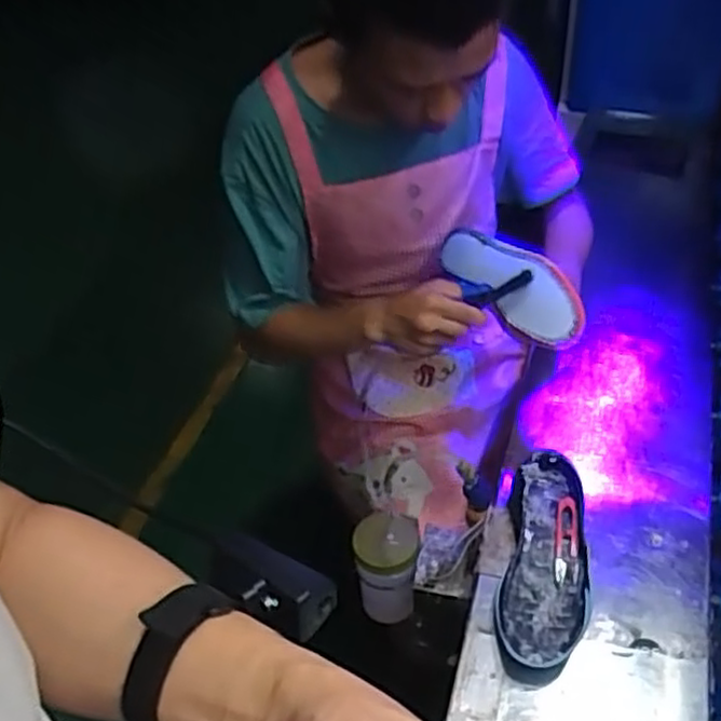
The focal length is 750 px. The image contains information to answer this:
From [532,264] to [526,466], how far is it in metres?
0.226

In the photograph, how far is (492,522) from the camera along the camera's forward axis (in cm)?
80.0

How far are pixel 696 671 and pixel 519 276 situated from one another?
45.5 centimetres

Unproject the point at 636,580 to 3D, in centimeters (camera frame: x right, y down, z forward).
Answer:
(29.2, 23.2, 73.5)

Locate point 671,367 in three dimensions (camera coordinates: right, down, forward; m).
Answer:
(0.417, 0.011, 0.953)

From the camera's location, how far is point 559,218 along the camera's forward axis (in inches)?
43.32

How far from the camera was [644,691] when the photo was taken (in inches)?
25.31

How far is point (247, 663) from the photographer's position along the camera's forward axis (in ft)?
1.123

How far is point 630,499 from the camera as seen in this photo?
816mm

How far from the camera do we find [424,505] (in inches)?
41.40

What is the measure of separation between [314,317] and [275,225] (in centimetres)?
12.4

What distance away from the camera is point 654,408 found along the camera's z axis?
0.900 meters

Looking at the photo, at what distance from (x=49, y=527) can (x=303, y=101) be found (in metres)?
0.670

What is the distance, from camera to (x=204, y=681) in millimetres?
346

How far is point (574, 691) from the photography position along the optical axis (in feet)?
2.144

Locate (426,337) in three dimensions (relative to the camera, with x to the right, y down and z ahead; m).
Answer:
(0.081, -0.021, 0.852)

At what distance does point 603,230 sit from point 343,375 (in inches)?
27.27
